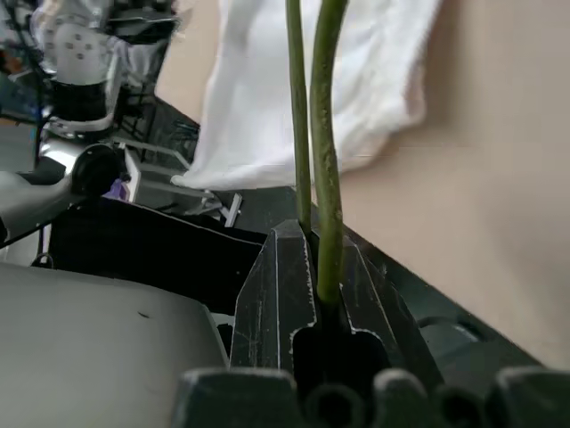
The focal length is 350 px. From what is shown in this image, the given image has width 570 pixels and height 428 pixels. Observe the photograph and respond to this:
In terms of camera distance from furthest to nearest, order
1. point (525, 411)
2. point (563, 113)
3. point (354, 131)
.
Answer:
point (354, 131), point (563, 113), point (525, 411)

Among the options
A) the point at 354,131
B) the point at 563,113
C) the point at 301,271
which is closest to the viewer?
the point at 301,271

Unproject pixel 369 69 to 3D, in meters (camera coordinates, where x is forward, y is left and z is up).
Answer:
(0.205, -0.052, 0.085)

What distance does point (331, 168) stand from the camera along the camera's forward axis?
0.063m

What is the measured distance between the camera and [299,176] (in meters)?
0.088

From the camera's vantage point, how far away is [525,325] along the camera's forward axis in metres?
0.143

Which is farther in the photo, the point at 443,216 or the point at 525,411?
the point at 443,216

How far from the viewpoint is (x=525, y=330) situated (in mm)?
143

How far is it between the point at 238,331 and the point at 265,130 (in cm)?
26.5

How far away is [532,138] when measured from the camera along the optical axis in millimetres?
148

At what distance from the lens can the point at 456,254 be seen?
16.8cm

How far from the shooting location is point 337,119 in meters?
0.226

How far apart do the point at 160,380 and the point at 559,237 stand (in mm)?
236

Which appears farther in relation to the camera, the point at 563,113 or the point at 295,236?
the point at 563,113

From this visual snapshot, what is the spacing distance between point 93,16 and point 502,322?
39.5 cm

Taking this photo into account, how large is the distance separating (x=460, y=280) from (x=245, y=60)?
29.8cm

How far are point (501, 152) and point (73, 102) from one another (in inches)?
15.90

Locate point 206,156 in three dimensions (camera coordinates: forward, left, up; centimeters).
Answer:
(40.8, 8.6, 6.6)

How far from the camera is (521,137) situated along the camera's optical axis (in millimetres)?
151

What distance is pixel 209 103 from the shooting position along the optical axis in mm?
415

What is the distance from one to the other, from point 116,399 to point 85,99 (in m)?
0.314

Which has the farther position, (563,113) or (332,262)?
(563,113)

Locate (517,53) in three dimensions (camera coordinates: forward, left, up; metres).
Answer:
(0.155, -0.106, 0.071)
